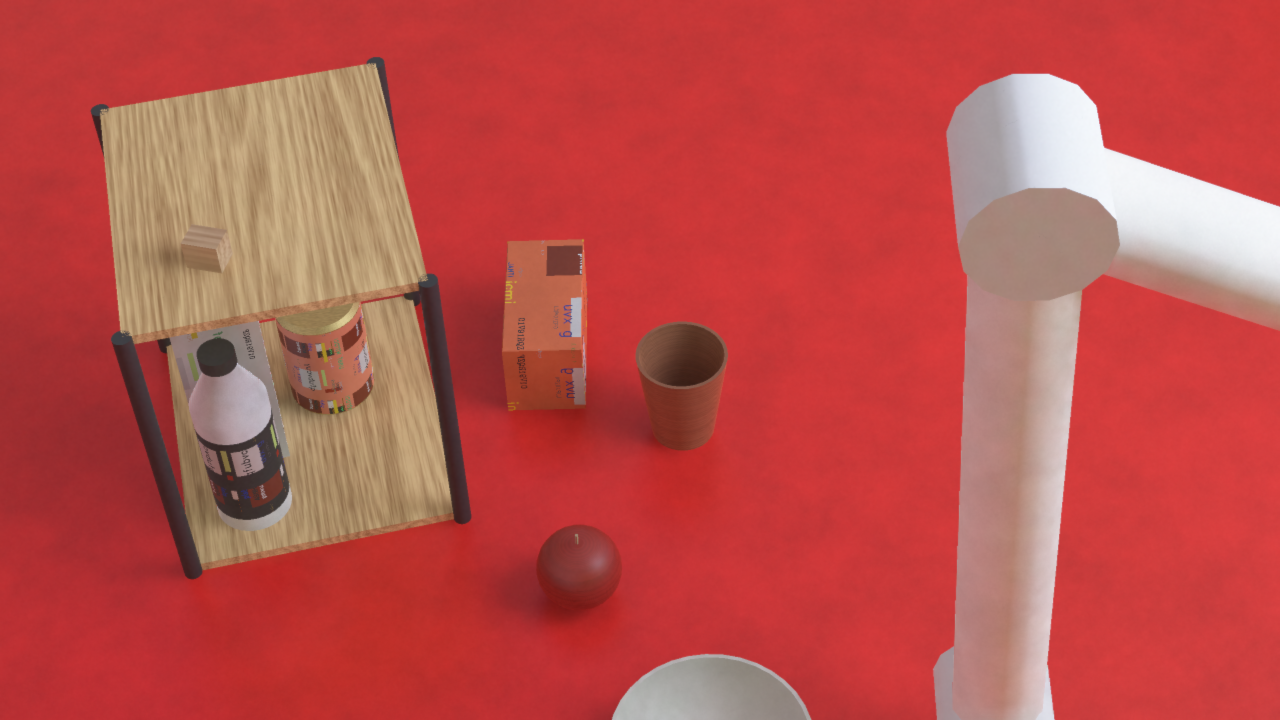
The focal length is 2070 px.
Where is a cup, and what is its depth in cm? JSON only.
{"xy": [680, 366], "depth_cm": 181.0}
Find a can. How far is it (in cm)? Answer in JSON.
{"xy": [327, 358], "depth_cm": 177.6}
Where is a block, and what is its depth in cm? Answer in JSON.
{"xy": [206, 248], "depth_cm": 154.8}
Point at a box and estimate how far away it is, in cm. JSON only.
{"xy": [545, 325], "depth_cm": 180.4}
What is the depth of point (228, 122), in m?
1.683
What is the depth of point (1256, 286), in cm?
112.0
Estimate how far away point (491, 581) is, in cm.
171.4
